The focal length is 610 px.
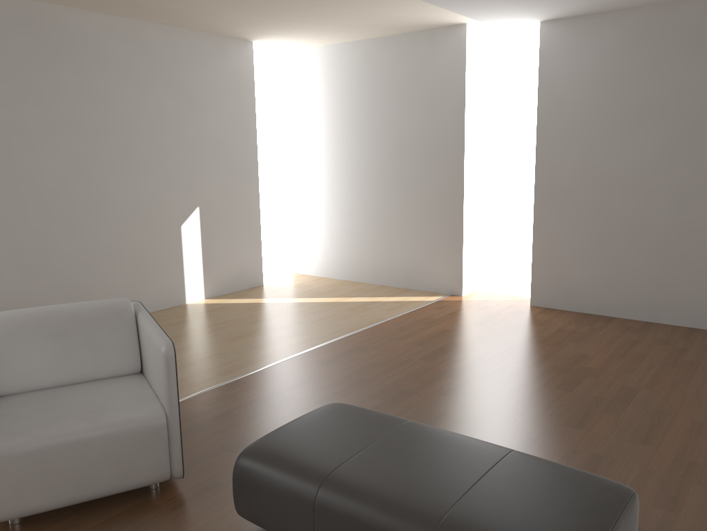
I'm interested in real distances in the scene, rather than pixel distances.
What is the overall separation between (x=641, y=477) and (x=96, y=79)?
4.82 metres

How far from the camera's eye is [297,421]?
2.50 metres

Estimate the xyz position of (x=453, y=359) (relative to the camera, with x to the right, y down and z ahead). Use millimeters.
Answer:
(691, 652, 4239)

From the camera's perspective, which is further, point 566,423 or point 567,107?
point 567,107

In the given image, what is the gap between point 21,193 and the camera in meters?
4.68

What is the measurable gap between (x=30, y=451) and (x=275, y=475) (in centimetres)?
95

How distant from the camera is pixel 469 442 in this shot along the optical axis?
228 centimetres

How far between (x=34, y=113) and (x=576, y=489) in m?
4.59

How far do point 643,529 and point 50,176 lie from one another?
463 cm

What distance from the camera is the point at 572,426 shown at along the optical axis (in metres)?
3.18

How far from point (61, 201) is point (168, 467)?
10.3ft

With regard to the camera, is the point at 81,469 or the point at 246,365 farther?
the point at 246,365

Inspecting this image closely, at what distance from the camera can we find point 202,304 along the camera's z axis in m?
5.97

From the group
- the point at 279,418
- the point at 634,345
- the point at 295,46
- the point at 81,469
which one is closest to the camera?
the point at 81,469

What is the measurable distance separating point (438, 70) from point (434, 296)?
87.0 inches

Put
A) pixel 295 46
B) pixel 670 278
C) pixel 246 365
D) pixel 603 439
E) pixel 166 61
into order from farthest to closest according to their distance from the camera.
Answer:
pixel 295 46
pixel 166 61
pixel 670 278
pixel 246 365
pixel 603 439

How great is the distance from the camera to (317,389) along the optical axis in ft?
12.3

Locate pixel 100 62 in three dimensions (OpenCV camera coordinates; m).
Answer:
(-2.10, -1.68, 5.08)

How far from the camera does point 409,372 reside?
13.2 ft

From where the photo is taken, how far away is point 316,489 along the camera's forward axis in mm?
2044

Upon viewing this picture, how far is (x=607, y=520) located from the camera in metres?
1.79

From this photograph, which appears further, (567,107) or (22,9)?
(567,107)

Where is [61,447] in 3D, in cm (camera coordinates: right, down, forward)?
(-112, 70, 235)
